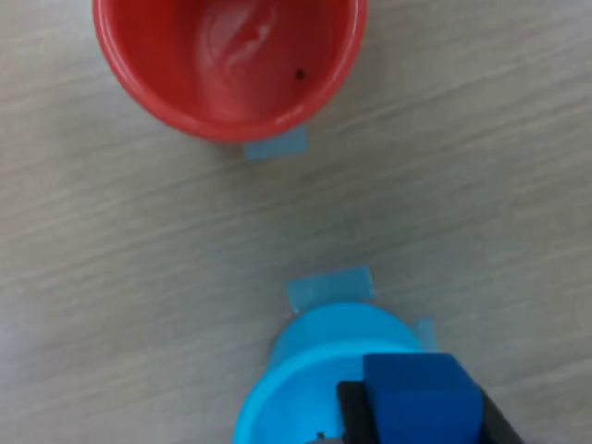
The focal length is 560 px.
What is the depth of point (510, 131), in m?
0.275
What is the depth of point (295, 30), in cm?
26.5
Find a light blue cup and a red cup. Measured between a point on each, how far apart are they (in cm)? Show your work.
Light blue cup: at (292, 406), depth ≈ 29.5 cm
Red cup: at (227, 69), depth ≈ 26.9 cm
Gap across the image ≈ 17.1 cm
Depth gap = 29.5 - 26.9 = 2.6 cm
Total distance = √(gap across the image² + depth gap²) = √(17.1² + 2.6²) = 17.3 cm
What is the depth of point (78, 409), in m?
0.310
